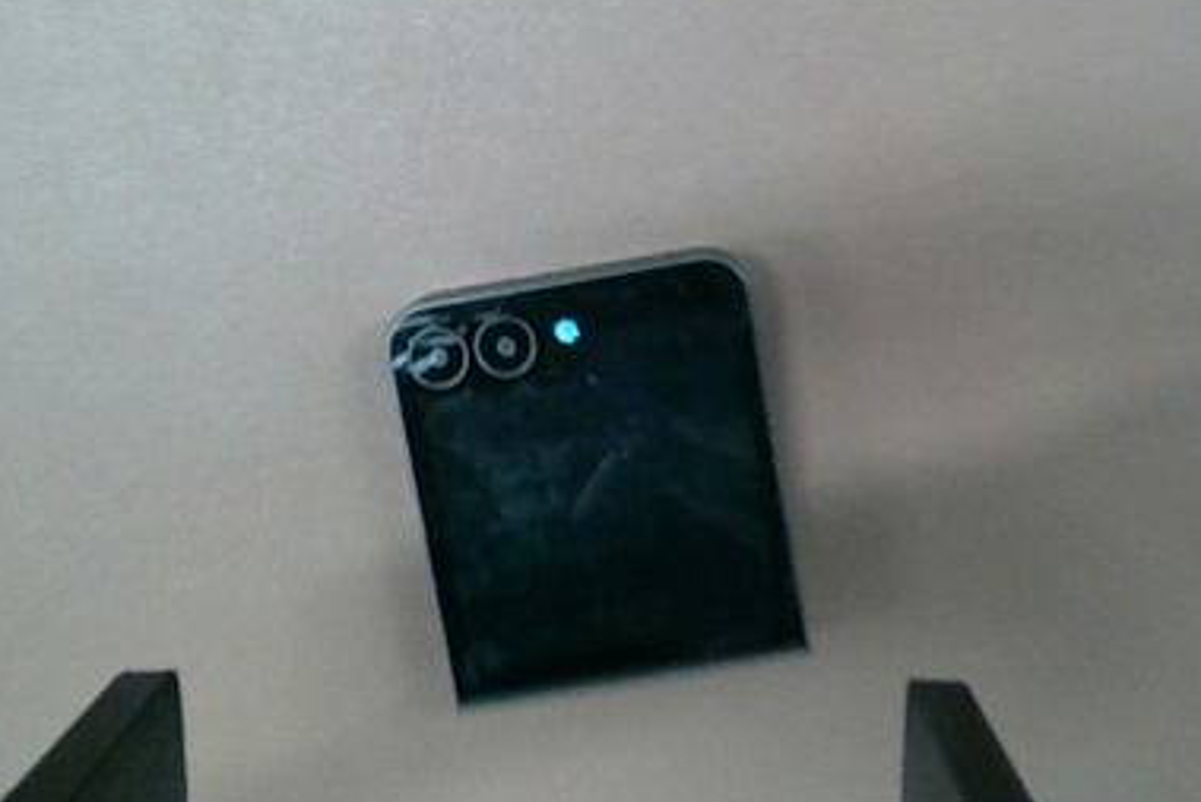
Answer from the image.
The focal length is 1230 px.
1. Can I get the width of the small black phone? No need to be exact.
My estimate is 7 centimeters.
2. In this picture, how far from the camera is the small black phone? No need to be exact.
Approximately 24 centimeters.
